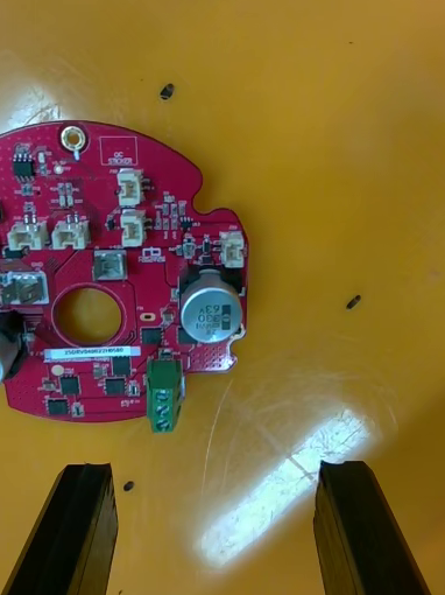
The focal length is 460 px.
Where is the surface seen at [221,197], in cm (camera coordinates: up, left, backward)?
(3.0, 0.0, -13.4)

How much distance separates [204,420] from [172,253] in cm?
5.8

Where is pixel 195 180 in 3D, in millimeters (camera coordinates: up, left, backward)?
(31, 7, -119)

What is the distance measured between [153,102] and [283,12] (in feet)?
0.147

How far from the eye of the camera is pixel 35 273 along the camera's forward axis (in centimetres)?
12.5

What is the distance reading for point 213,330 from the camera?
119 mm

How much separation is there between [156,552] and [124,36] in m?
0.165

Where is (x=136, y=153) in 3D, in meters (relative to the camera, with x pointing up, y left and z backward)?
(0.037, 0.022, -0.115)

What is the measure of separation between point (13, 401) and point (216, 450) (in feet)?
0.216

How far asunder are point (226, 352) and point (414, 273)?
0.213 ft

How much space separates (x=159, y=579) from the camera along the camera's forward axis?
0.545 ft

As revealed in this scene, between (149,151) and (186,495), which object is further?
(186,495)

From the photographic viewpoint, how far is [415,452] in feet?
0.535

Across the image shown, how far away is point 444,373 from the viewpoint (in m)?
0.156

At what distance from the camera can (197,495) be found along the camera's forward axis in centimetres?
15.9

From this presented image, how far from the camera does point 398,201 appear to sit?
0.140 metres

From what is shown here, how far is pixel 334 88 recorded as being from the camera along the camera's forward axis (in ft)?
0.424

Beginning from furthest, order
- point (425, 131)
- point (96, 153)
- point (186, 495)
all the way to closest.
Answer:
point (186, 495) → point (425, 131) → point (96, 153)

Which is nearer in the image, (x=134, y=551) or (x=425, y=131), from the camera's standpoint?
(x=425, y=131)

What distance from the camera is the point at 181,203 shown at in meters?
0.121

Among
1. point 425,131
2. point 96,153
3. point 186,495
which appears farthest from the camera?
point 186,495

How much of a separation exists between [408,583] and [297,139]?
0.108m

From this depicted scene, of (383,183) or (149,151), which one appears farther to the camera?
(383,183)
